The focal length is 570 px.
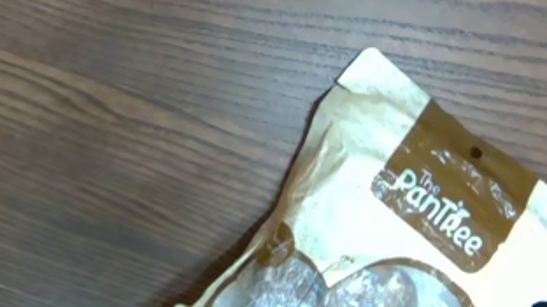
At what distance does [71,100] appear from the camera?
11.38 inches

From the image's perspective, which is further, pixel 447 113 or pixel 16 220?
pixel 447 113

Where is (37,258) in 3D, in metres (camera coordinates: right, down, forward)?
(-0.126, 0.056, 0.295)

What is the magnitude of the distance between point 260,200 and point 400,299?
3.34 inches

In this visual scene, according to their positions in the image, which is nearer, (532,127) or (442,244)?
(442,244)

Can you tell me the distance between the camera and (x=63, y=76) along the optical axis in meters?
0.287

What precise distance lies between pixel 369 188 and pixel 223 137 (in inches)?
3.09

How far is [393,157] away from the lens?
28.8 cm

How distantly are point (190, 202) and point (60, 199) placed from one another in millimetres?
69

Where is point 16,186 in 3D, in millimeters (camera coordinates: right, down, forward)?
(-136, 18, 290)

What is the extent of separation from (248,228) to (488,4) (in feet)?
0.572

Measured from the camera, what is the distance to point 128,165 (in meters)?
0.296

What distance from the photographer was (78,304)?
0.300 m

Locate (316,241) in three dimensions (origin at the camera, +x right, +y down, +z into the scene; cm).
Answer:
(2.0, 4.2, 28.0)

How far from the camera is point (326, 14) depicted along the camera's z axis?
0.301m

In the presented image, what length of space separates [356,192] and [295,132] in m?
0.047

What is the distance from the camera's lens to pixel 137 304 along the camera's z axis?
0.304 m

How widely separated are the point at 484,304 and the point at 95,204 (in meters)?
0.204

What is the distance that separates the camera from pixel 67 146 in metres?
0.291

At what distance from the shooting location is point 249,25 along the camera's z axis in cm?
29.7
